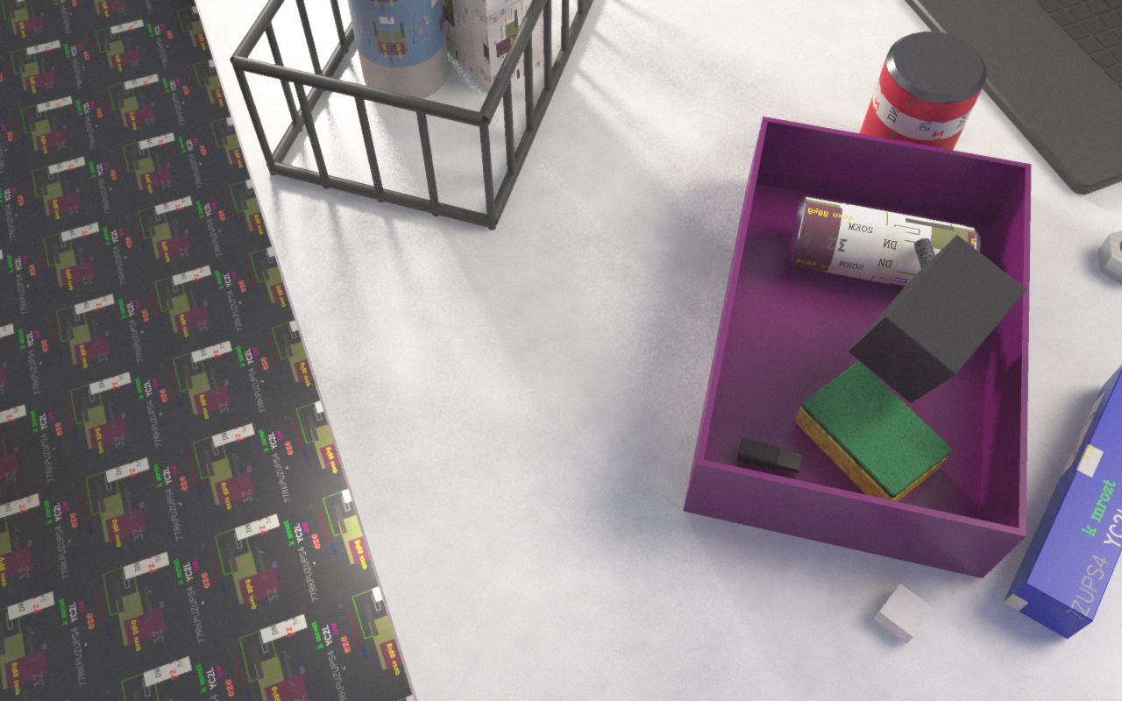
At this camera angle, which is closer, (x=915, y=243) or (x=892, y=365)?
(x=892, y=365)

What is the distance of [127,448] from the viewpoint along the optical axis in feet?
5.50

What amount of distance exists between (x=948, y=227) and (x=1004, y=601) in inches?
10.63

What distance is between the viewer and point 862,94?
0.92m

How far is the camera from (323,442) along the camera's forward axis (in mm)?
1684

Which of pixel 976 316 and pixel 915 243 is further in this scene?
pixel 915 243

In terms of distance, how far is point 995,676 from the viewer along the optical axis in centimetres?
66.4

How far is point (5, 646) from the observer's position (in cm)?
151.4

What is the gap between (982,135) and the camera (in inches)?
35.43

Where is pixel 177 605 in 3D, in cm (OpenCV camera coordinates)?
(-55.9, 37.2, 154.6)

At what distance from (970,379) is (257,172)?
22.97 inches

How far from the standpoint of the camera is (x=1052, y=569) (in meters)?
0.66

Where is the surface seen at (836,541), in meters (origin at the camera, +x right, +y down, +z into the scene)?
(0.183, 0.126, 0.703)

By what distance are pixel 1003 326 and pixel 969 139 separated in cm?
21.7

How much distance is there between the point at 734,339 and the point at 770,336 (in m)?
0.03

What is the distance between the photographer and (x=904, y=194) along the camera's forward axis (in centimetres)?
83.7

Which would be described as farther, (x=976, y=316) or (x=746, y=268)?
(x=746, y=268)
